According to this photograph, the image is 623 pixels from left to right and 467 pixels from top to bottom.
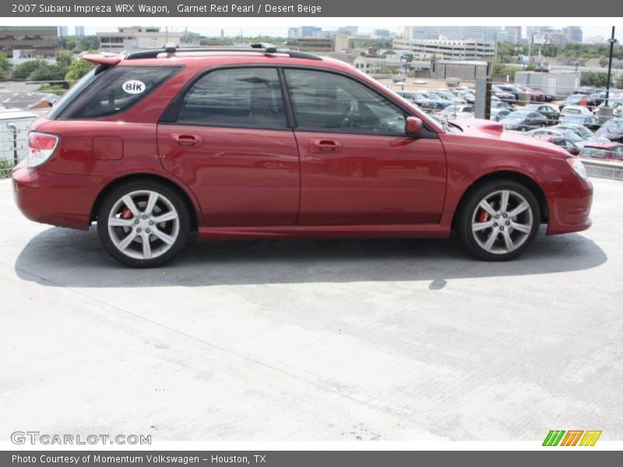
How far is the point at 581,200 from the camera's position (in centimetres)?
650

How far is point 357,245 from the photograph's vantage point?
6855 millimetres

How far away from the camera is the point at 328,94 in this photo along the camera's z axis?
6.18m

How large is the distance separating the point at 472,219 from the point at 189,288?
2241 millimetres

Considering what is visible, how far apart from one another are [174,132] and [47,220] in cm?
115

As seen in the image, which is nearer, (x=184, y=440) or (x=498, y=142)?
(x=184, y=440)

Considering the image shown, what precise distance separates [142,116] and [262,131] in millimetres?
881

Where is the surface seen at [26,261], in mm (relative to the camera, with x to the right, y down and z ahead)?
(-2168, 211, 6238)

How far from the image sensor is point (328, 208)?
6.15m

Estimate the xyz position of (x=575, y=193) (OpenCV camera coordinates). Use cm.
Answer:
(209, -32, 647)

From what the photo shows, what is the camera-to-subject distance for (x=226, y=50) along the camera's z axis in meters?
6.42

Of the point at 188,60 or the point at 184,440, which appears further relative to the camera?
the point at 188,60

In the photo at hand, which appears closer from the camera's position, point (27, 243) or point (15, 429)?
point (15, 429)

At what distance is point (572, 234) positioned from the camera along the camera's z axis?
7.31m

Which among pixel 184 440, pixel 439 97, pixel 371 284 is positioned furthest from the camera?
pixel 439 97

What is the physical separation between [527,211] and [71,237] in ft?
12.3

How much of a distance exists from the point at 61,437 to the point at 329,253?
134 inches

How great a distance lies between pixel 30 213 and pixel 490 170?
3463mm

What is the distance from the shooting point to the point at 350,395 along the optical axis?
3957mm

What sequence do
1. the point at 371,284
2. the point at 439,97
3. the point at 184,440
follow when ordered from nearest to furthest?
the point at 184,440, the point at 371,284, the point at 439,97

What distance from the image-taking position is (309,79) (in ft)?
20.2

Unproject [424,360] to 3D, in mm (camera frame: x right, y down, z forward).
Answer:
(604, 683, 4395)

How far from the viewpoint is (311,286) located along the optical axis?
18.8 feet
